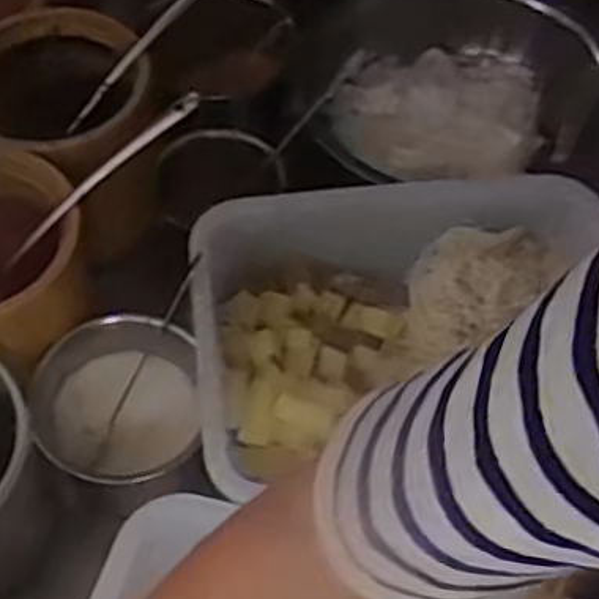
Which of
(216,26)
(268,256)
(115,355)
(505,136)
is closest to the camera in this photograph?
(115,355)

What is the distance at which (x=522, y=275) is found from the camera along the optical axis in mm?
777

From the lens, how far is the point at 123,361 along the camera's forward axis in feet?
2.34

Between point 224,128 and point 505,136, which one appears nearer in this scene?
point 224,128

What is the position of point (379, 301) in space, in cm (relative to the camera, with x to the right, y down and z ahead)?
(6.9, 0.2, 79.5)

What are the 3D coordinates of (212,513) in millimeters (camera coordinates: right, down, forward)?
(-58, 142, 597)

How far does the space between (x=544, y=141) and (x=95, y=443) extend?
0.52 metres

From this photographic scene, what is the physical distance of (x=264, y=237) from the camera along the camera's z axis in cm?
77.1

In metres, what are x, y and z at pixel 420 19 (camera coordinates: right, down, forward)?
(0.129, -0.301, 0.996)

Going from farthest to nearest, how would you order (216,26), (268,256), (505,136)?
(216,26), (505,136), (268,256)

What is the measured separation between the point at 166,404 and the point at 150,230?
0.571 ft

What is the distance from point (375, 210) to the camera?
75.9 cm

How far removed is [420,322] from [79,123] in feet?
1.12

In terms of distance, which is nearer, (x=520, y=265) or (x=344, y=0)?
(x=520, y=265)

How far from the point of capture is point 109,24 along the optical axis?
30.76 inches

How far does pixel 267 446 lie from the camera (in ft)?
2.21

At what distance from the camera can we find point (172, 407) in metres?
0.71

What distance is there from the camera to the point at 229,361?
2.295ft

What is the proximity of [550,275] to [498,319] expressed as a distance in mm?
69

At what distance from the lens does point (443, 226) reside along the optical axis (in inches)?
30.91

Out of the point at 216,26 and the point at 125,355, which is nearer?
the point at 125,355

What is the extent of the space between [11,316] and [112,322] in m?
0.08

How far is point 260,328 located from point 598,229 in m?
0.31
